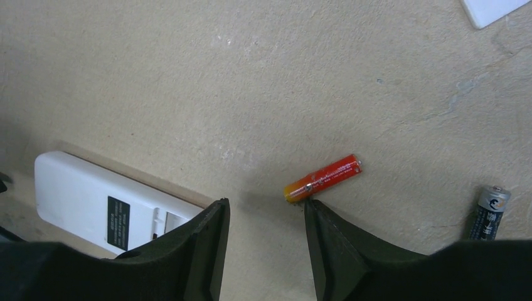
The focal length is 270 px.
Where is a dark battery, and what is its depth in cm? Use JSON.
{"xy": [494, 199], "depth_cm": 11.9}
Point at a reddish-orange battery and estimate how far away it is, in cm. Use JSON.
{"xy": [344, 168], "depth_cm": 13.8}
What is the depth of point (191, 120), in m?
0.161
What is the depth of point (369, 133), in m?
0.135
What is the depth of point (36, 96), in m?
0.190
